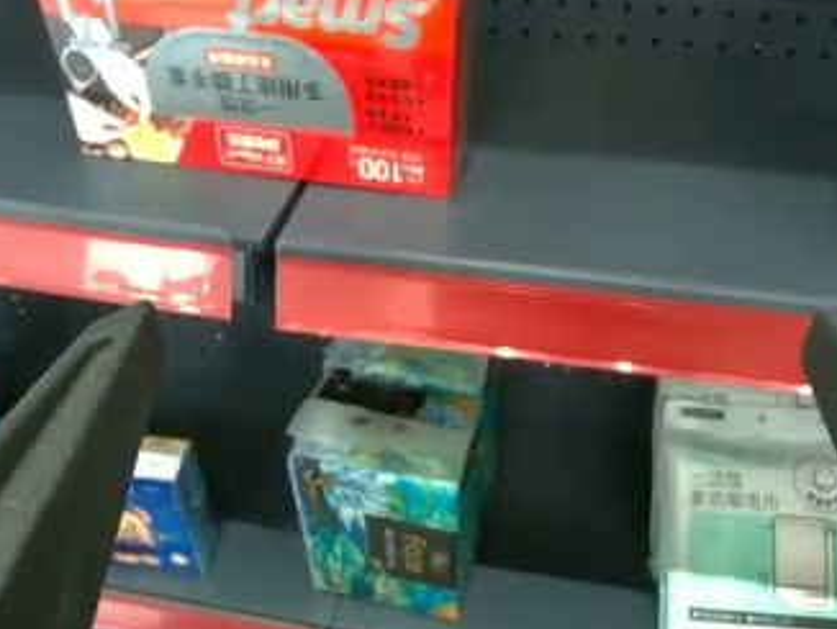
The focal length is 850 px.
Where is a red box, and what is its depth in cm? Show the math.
Position in the image: (263, 52)
Edge pixels: (53, 38), (465, 69)
Apparent size = √((465 - 53)² + (69 - 38)²) = 413 px
Actual size ≈ 22.8 cm
Depth = focal length × actual size / apparent size = 850 × 22.8 / 413 = 46.9 cm
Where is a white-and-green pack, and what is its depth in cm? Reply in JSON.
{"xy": [766, 553], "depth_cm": 68.6}
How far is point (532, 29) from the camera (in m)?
0.625
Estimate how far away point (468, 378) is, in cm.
66.2
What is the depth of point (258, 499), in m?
0.785
